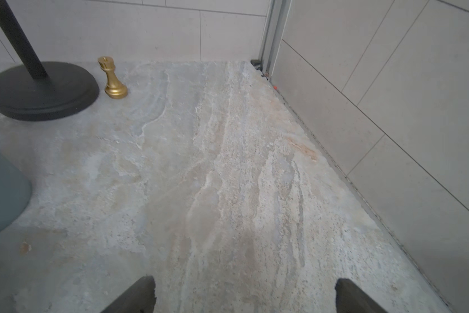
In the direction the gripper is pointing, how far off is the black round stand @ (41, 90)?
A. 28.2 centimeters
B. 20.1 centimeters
B. 20.1 centimeters

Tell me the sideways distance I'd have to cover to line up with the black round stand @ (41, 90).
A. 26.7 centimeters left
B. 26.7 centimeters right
A. 26.7 centimeters left

